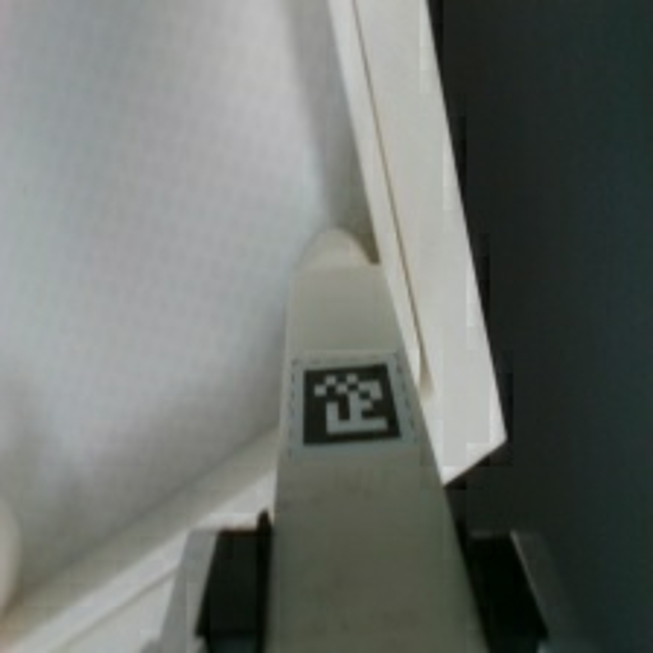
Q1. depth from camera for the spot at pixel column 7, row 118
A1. approximately 0.174m

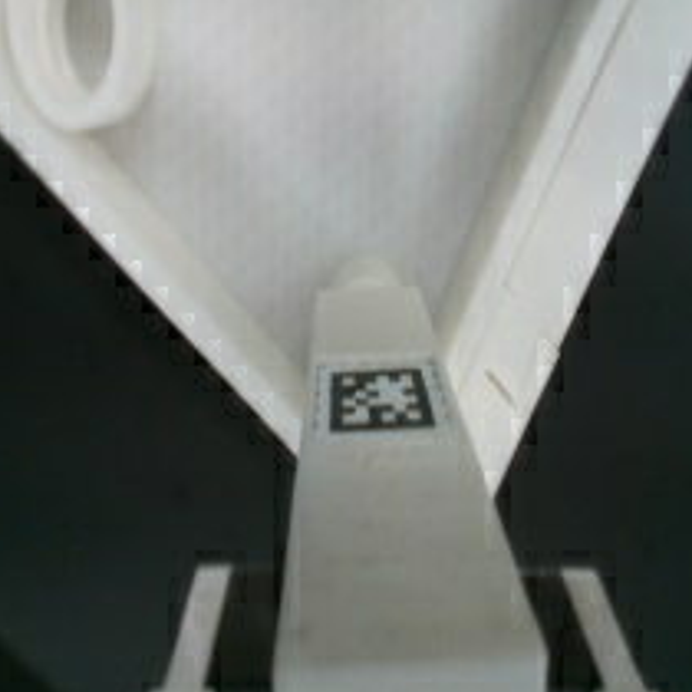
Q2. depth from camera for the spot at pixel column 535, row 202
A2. approximately 0.155m

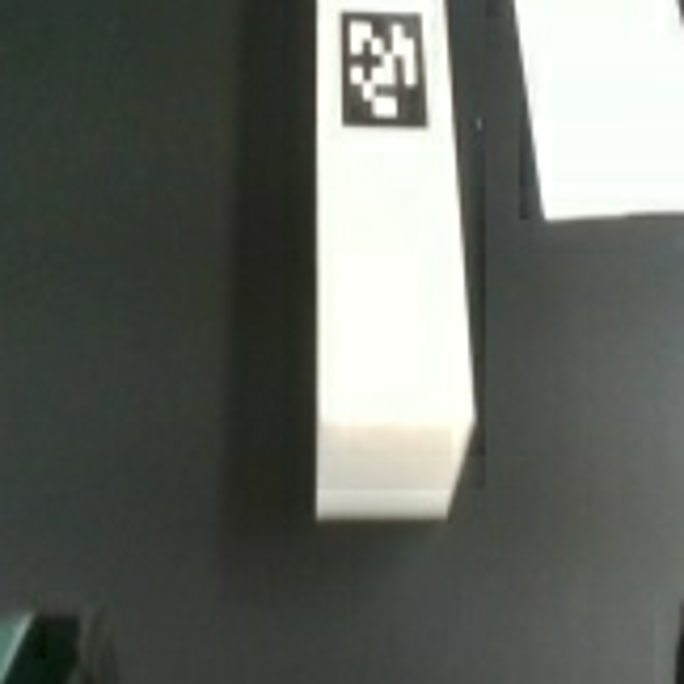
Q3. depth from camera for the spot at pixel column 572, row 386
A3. approximately 0.167m

